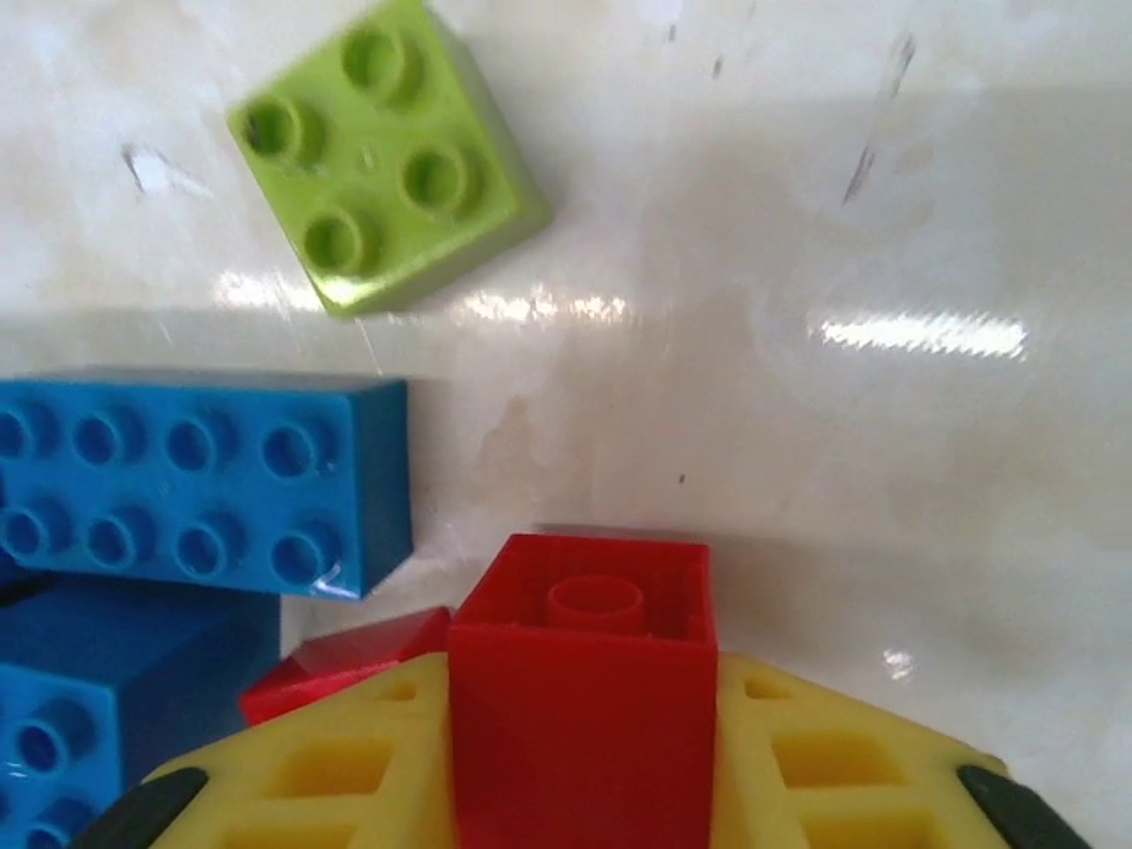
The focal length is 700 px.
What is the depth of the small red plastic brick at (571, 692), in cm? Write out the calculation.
True size ≈ 3.0 cm
Edges: (450, 692), (715, 692)
Apparent size = 715 − 450 = 265 px
Depth = focal length × true size / apparent size = 700 × 3.0 / 265 = 7.9 cm
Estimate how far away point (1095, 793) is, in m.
0.107
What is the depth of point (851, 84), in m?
0.096
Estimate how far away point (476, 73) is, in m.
0.100
